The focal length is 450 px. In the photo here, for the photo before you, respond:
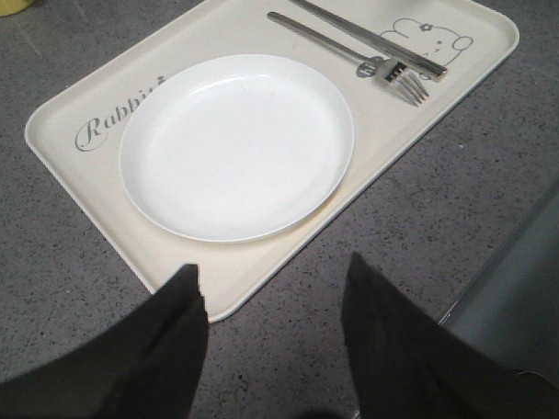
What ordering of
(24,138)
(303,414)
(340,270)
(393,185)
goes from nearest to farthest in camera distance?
(303,414), (340,270), (393,185), (24,138)

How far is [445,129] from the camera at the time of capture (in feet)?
1.17

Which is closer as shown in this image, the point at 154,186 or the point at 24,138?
the point at 154,186

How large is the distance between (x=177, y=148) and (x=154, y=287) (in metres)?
0.12

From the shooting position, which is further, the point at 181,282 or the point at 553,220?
the point at 553,220

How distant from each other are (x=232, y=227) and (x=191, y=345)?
230 millimetres

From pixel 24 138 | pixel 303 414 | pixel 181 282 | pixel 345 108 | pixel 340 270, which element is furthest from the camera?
pixel 24 138

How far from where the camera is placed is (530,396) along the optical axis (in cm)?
6.8

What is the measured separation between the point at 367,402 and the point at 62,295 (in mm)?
278

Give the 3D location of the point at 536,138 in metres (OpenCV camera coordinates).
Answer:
(0.195, -0.054, 0.344)

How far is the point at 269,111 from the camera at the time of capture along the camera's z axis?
15.10 inches

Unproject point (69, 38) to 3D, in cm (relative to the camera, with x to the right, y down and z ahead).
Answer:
(-22.2, -18.1, 47.4)

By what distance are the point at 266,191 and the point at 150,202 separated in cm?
8.8

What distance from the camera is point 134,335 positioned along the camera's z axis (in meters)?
0.08

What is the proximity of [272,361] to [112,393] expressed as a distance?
0.752ft

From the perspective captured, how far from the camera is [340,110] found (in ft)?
1.19

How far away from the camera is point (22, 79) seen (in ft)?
1.47

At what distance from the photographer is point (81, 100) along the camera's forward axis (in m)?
0.42

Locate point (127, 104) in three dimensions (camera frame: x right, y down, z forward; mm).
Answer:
(-139, -96, 410)

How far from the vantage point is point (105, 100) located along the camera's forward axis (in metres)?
0.41

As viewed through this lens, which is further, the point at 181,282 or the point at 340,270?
the point at 340,270

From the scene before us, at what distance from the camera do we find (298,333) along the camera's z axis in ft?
0.95

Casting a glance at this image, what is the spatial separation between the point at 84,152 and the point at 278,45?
20.3 centimetres
